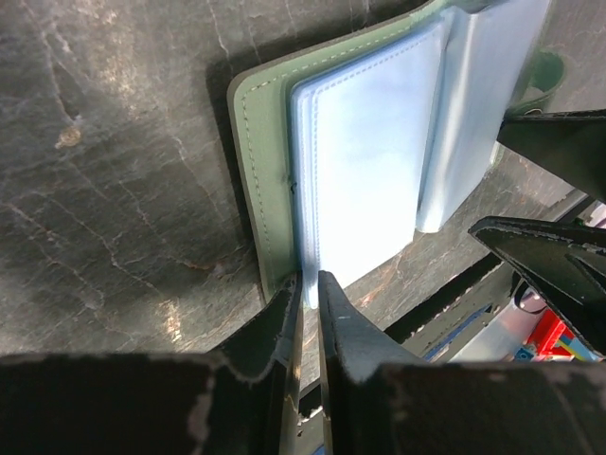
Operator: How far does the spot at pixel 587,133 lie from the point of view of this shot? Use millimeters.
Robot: 177 mm.
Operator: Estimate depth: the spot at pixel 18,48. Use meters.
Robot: 0.07 m.
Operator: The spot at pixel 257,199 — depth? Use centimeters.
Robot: 11 cm.
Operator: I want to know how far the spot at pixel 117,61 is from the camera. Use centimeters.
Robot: 8 cm.
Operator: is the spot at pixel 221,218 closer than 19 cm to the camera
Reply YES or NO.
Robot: YES.
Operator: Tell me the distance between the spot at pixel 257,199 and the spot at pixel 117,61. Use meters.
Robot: 0.05 m.
